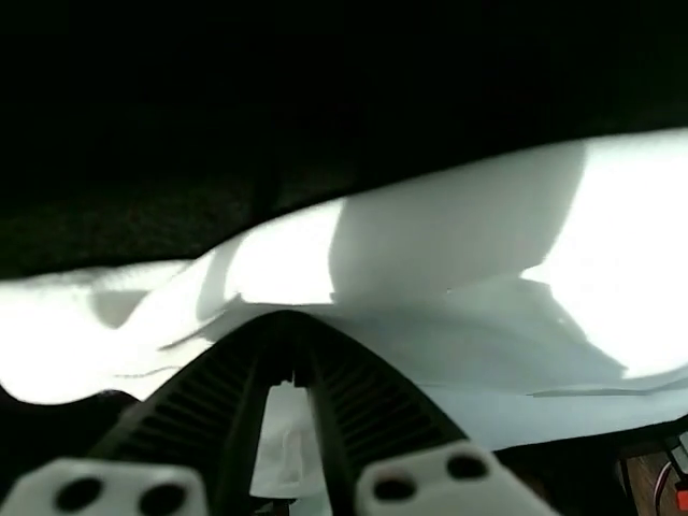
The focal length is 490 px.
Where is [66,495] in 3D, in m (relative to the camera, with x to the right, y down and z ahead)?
(-0.039, 0.036, 0.071)

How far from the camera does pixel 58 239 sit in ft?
0.344

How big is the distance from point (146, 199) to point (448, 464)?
0.075 meters

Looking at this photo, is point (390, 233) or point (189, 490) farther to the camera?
point (390, 233)

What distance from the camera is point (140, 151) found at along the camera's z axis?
9.1 centimetres

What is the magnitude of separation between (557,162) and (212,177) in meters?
0.073

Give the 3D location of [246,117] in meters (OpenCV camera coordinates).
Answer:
(-0.015, -0.024, 0.088)

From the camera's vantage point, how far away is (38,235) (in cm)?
10.3

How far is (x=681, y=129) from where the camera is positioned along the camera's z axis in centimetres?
10.3

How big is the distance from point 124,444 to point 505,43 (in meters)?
0.095

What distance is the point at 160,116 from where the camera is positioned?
86mm

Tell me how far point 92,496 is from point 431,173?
0.279 feet

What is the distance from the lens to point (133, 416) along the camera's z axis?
91 millimetres

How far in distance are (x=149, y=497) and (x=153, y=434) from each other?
17 millimetres

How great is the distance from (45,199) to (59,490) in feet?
0.177

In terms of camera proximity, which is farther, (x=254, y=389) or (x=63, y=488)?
(x=254, y=389)

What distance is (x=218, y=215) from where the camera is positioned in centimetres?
10.6

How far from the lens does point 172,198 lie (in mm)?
101

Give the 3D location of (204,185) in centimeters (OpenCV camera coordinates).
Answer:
(-2.6, -1.3, 9.9)

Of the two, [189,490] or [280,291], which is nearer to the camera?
[189,490]

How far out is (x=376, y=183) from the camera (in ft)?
0.349
